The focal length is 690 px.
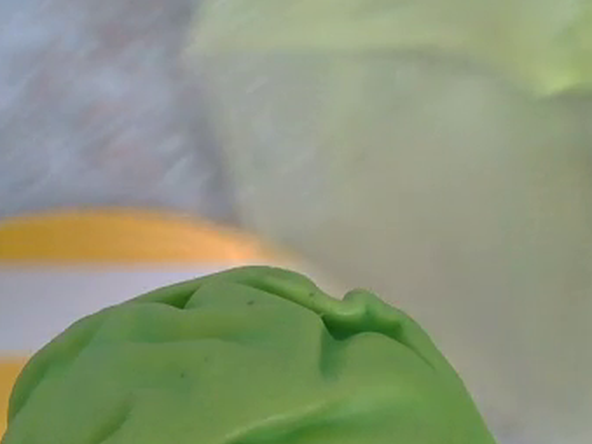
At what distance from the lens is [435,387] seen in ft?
0.283

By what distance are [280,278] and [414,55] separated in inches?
8.94

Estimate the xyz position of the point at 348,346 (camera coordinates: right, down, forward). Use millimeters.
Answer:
(7, 17, 90)

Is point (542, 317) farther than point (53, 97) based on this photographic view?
Yes

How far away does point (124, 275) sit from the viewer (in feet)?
0.738

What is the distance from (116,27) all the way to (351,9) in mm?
102

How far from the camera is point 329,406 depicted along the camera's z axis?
0.077m

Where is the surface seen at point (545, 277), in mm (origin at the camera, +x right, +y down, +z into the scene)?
(106, 24, 299)

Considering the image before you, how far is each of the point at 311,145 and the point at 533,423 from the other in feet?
0.466

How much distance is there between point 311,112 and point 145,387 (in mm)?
215

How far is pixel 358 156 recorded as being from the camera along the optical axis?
11.14 inches

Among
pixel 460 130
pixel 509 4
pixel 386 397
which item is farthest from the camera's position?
pixel 509 4

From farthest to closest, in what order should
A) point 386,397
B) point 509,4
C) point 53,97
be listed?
point 509,4 → point 53,97 → point 386,397

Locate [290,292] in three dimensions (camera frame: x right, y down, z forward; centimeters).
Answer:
(-0.1, 1.1, 10.2)

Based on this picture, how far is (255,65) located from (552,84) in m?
0.146

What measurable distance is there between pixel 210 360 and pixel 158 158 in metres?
0.180

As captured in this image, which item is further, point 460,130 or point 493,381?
point 460,130

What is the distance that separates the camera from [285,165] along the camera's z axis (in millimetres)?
270

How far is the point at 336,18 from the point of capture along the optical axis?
0.301 m

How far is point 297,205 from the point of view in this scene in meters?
0.266

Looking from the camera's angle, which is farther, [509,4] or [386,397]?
[509,4]

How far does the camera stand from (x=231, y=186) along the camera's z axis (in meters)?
0.258

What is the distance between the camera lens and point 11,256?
0.692ft
